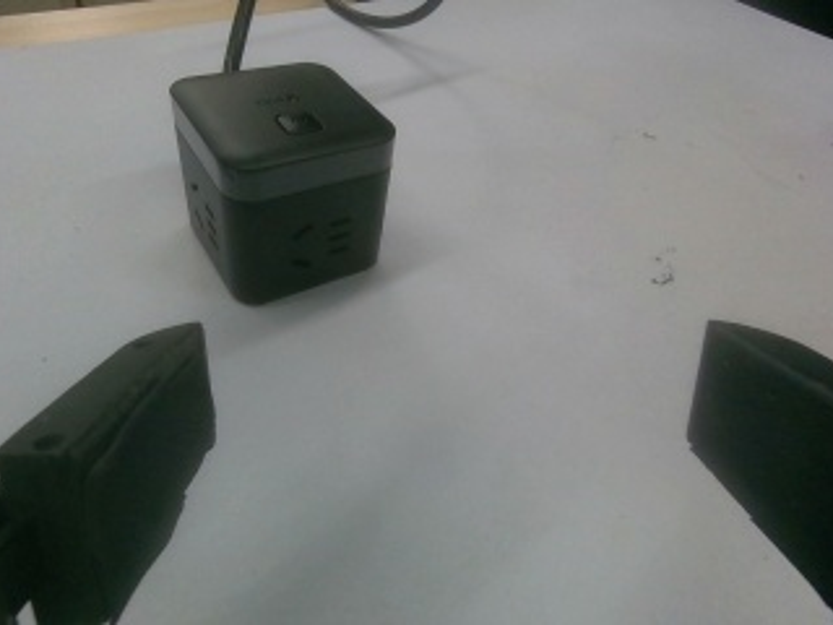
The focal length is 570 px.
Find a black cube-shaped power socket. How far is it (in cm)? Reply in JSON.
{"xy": [287, 139], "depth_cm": 17.1}
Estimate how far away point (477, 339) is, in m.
0.20
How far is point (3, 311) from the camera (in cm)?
18.6
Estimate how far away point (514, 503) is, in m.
0.16
